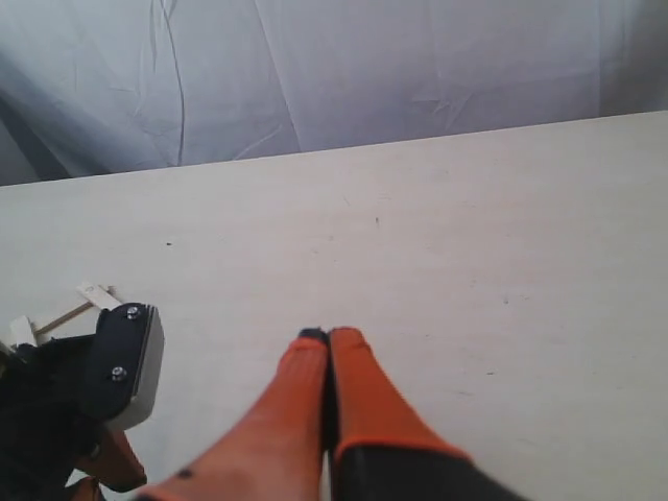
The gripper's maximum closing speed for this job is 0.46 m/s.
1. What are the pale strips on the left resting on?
They are resting on the pale, flat surface.
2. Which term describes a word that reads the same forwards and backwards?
A palindrome.
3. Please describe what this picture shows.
A pale, mostly bare surface extends towards a wrinkled greyish-white sheet, with orange and black gripper fingers at the bottom and a black mechanical part and pale strips at the left.
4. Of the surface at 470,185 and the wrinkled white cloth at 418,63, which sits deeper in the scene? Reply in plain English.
The more distant is the wrinkled white cloth at 418,63.
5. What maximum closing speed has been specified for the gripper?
The specified maximum closing speed is 0.46 m/s.
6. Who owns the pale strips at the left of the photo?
The photo does not allow me to tell who owns them.
